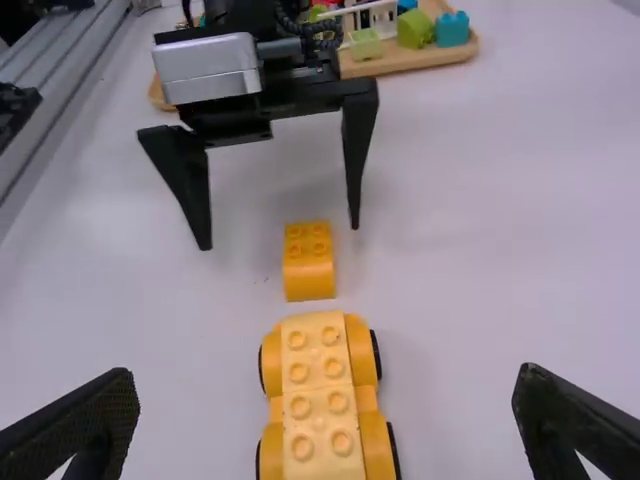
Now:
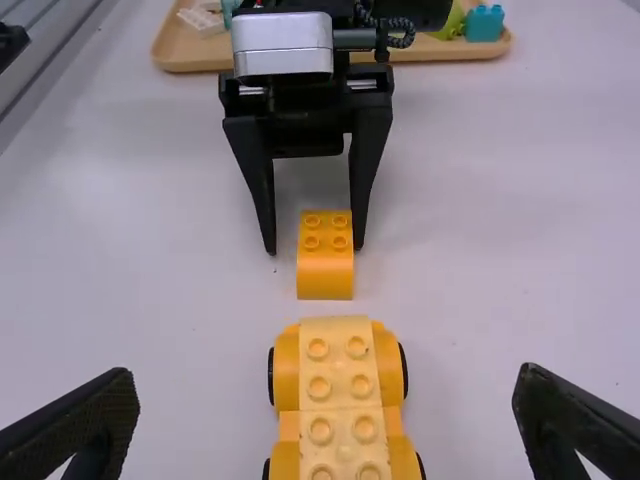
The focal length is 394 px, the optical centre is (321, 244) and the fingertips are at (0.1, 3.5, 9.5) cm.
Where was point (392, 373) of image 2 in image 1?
[364, 356]
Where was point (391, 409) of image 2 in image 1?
[364, 388]
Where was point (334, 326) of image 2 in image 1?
[310, 319]
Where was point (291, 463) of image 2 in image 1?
[277, 439]
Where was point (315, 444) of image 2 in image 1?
[295, 418]
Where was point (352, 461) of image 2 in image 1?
[326, 429]
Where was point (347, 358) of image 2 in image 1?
[321, 345]
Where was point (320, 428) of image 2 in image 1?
[299, 405]
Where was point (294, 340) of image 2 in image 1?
[278, 335]
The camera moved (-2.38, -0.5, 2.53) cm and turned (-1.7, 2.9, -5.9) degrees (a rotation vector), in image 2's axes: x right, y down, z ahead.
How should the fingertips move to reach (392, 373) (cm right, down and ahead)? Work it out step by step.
Same point in image 1: (364, 356)
Lens distortion: small
Corrected for the turn = (364, 356) rotated by (1.7, -2.9, 5.9) degrees = (333, 346)
Disparity in x = 333 − 392 = -59 px
Pixels from centre = 333 − 321 = 12 px
Depth = (focal length × move right − pixels from centre × move ahead) / disparity = (394 × (-2.38) − 12 × 2.53) / (-59) = (-937.72 − 30.36) / (-59) = -968.08 / (-59) = 16.4 cm
Right of the camera = (x − centre x) × depth / focal length = (392 − 321) × 16.4 / 394 = 3.0 cm
Down from the camera = (y − centre y) × depth / focal length = (373 − 244) × 16.4 / 394 = 5.4 cm
From the fingertips = (right, down, depth) − fingertips = (3.0, 5.4, 16.4) − (0.1, 3.5, 9.5) = (2.9, 1.9, 6.9) cm
Is that point where the fingertips would close? no
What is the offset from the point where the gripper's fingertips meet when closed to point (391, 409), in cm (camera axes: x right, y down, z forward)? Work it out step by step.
Same point in image 1: (364, 388)
Lens distortion: small
Corrected for the turn = (364, 388) rotated by (1.7, -2.9, 5.9) degrees = (329, 377)
Disparity in x = 329 − 391 = -62 px
Pixels from centre = 329 − 321 = 8 px
Depth = (focal length × move right − pixels from centre × move ahead) / disparity = (394 × (-2.38) − 8 × 2.53) / (-62) = (-937.72 − 20.24) / (-62) = -957.96 / (-62) = 15.5 cm
Right of the camera = (x − centre x) × depth / focal length = (391 − 321) × 15.5 / 394 = 2.8 cm
Down from the camera = (y − centre y) × depth / focal length = (409 − 244) × 15.5 / 394 = 6.5 cm
From the fingertips = (right, down, depth) − fingertips = (2.8, 6.5, 15.5) − (0.1, 3.5, 9.5) = (2.7, 3.0, 6.0) cm
Is that point where the fingertips would close? no
